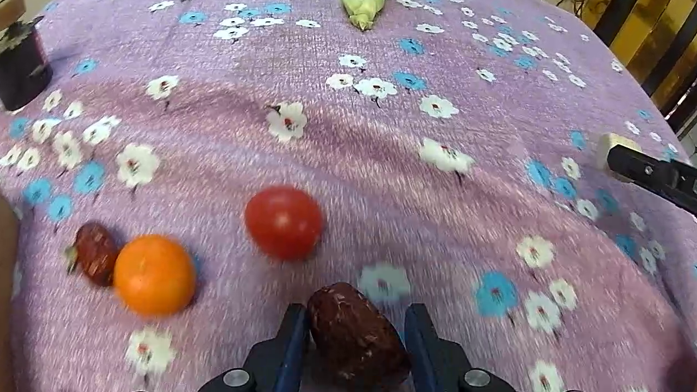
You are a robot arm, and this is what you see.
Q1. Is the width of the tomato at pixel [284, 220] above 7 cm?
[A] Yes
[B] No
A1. [B]

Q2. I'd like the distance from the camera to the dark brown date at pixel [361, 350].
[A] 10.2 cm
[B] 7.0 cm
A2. [A]

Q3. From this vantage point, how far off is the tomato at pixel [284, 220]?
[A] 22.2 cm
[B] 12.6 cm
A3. [B]

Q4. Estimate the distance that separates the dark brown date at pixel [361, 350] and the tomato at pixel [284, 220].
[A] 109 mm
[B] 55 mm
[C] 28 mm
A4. [B]

